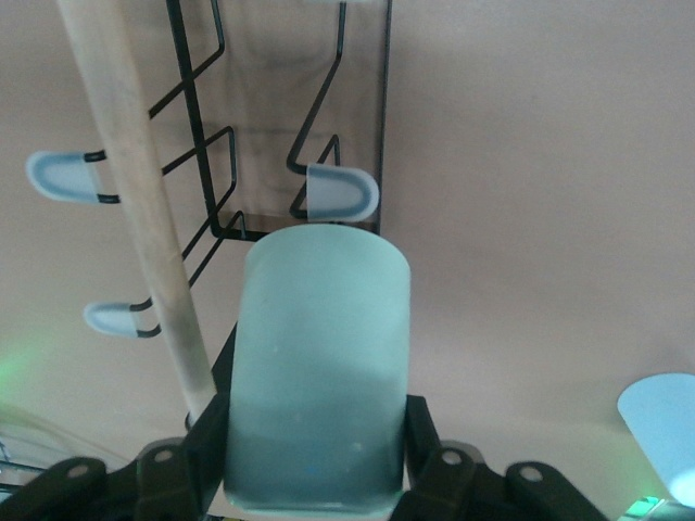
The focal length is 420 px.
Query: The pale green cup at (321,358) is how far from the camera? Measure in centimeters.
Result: Measured from the camera, the pale green cup at (321,358) is 12.3 centimeters away.
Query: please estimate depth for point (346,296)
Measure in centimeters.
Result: Relative to the camera, point (346,296) sits at a depth of 13.4 centimeters.
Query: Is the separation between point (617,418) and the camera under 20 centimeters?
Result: No.
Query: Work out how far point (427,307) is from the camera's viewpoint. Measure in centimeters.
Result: From the lens, point (427,307) is about 35.6 centimeters away.
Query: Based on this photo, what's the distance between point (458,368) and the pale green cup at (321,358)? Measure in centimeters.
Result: In the real scene, point (458,368) and the pale green cup at (321,358) are separated by 29.9 centimeters, point to point.
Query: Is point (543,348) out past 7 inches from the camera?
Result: Yes.
